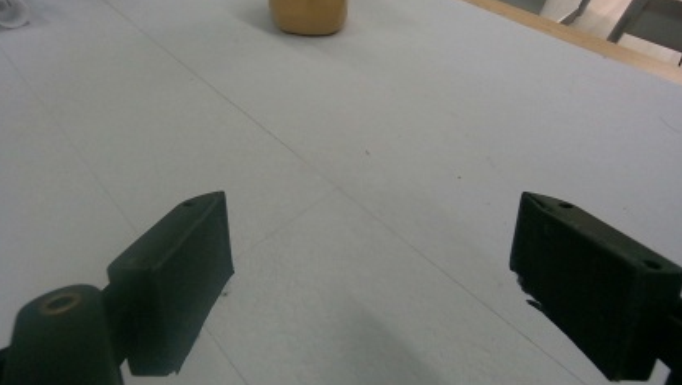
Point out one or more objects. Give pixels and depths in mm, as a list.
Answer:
- pot (309, 17): 295 mm

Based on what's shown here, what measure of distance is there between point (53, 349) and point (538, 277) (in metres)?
0.097

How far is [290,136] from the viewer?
222 millimetres

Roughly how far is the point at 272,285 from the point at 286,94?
0.146 meters

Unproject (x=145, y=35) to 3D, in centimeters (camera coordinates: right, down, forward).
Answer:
(-16.3, -13.1, 29.2)

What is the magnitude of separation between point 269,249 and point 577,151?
0.209 meters

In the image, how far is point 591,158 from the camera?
9.09 inches

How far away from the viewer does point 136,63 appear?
26.4 cm

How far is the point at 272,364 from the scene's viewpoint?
135 mm

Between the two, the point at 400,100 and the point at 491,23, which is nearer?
the point at 400,100

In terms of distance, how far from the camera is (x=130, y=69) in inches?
10.14

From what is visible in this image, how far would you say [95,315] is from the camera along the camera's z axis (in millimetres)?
58

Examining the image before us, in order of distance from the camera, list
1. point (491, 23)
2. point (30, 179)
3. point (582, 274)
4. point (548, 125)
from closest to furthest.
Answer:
point (582, 274)
point (30, 179)
point (548, 125)
point (491, 23)

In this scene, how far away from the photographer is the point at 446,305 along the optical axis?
0.514 ft

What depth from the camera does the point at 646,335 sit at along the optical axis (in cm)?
6.6

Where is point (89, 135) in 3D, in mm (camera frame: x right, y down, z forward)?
(-150, -34, 210)

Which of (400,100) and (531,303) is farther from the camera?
(400,100)

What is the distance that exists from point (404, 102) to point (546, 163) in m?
0.101
